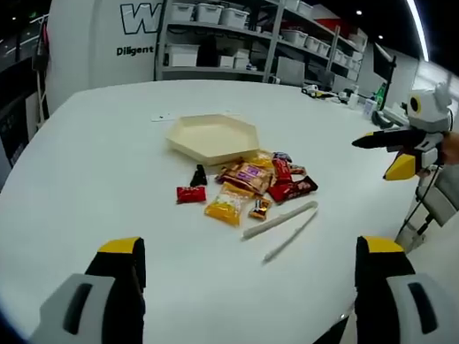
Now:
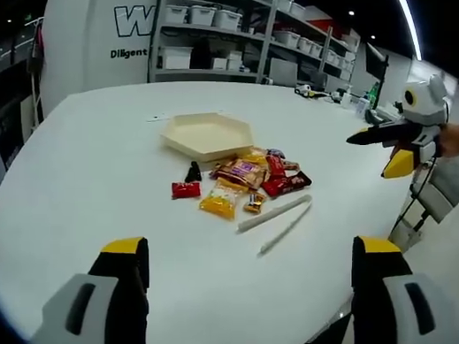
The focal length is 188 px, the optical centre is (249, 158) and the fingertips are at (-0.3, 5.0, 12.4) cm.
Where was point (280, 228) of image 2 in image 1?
[286, 235]
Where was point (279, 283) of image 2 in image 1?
[282, 290]
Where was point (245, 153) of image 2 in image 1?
[251, 156]
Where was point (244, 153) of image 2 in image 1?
[250, 156]
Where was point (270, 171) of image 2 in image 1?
[276, 175]
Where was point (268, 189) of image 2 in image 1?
[274, 194]
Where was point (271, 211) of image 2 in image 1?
[276, 218]
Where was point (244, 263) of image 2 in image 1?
[248, 269]
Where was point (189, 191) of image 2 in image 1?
[194, 196]
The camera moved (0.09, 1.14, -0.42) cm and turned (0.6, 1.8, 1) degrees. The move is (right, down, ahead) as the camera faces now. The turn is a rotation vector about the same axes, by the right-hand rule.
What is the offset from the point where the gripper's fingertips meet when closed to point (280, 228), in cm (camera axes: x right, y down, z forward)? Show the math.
Same point in image 1: (286, 235)
Lens distortion: small
Without the rotation = (286, 235) rotated by (-0.6, -1.8, -1) degrees = (281, 236)
Parallax in y = 236 - 228 = 8 px, too small to triangulate
Estimated depth: about 25.4 cm
Right of the camera: about 4.5 cm
Down from the camera: about 10.0 cm
Offset = (right, down, depth) - fingertips = (4.5, 10.0, 25.4) - (-0.3, 5.0, 12.4) = (4.8, 5.0, 13.0) cm
Between the fingers? no
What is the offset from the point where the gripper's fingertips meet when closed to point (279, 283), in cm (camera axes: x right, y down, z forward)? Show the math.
Same point in image 1: (282, 290)
Lens distortion: too large to triangulate
Estimated depth: about 17.9 cm
Right of the camera: about 3.4 cm
Down from the camera: about 14.4 cm
Offset = (right, down, depth) - fingertips = (3.4, 14.4, 17.9) - (-0.3, 5.0, 12.4) = (3.7, 9.4, 5.5) cm
Between the fingers? no
